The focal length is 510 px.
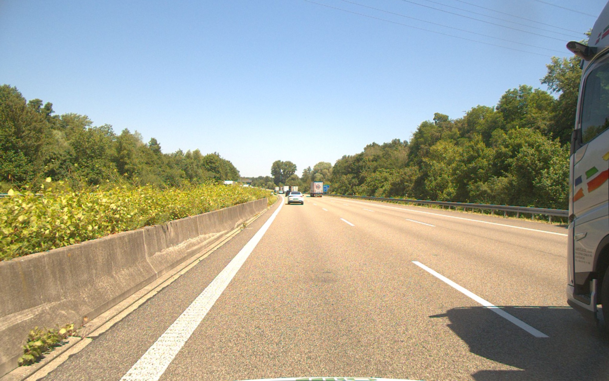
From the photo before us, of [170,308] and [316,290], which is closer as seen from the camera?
[170,308]

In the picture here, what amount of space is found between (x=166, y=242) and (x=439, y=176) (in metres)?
59.1

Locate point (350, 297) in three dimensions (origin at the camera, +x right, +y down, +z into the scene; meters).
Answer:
(0.59, 1.52, 7.46)

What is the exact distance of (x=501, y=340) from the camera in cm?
536

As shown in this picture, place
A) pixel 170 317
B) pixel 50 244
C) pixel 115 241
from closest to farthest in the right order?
pixel 50 244
pixel 170 317
pixel 115 241

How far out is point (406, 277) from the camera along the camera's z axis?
30.2 ft

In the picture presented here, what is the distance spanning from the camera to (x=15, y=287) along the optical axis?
186 inches

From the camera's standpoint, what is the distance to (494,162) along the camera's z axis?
152 feet

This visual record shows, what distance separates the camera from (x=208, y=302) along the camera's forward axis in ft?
23.2

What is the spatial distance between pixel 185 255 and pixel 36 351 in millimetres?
6610

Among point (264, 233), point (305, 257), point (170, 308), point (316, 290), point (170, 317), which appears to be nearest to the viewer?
point (170, 317)

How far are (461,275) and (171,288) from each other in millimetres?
5174

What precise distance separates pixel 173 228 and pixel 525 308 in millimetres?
7070

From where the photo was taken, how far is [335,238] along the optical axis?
1685 centimetres

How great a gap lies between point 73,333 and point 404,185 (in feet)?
249

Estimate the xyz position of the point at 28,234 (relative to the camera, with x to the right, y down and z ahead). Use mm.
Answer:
(-2891, 459, 5260)

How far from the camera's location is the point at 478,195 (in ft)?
159

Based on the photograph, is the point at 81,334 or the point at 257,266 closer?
the point at 81,334

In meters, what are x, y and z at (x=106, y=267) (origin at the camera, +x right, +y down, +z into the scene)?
(-2.75, 1.03, 6.95)

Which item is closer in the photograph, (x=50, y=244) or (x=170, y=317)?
(x=50, y=244)

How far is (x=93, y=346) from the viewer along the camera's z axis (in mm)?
5122

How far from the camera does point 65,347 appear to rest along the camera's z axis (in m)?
5.10

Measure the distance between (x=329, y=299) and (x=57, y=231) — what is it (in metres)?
3.67
